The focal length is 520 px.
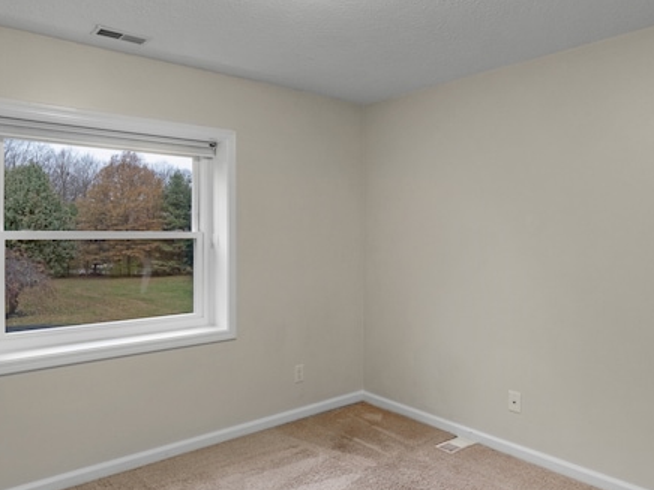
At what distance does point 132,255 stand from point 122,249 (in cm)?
7

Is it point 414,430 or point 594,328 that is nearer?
point 594,328

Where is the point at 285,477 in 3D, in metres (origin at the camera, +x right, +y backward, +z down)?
(-0.22, -2.81, 1.23)

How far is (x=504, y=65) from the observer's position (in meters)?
3.13

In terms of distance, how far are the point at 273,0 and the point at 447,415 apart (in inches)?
108

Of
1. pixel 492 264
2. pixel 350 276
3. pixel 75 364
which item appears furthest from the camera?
pixel 350 276

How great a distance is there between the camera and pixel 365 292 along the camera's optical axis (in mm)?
4108

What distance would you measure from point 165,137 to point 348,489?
221cm

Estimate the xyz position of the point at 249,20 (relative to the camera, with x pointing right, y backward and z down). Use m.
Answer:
(-0.36, -2.39, -1.05)

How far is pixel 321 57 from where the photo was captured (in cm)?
293

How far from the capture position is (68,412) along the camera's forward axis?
8.68 feet

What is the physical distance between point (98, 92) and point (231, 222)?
1.09 m

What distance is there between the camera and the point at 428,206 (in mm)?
3628

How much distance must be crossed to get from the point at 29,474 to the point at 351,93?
3.00 metres

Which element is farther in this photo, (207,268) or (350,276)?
(350,276)

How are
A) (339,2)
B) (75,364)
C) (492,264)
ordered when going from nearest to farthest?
(339,2) → (75,364) → (492,264)

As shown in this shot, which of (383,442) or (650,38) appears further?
(383,442)

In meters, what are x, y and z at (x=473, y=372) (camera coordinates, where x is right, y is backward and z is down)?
(0.91, -3.39, 0.80)

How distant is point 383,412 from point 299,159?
1907 millimetres

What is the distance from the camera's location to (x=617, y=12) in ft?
7.89

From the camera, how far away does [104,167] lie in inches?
116

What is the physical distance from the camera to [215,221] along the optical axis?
3396 mm

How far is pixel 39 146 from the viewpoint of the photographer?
8.88ft
